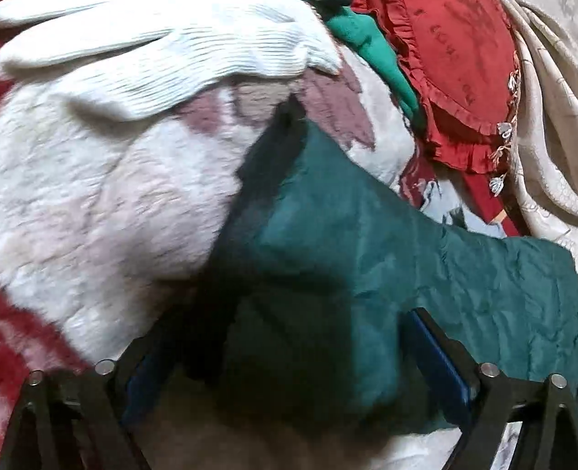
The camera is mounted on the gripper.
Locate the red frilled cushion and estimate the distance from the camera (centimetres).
(445,47), 23.8 centimeters
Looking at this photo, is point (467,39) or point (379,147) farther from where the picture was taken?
point (467,39)
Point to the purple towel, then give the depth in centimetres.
Not in the image.
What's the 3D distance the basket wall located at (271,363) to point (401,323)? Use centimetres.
Not in the image.
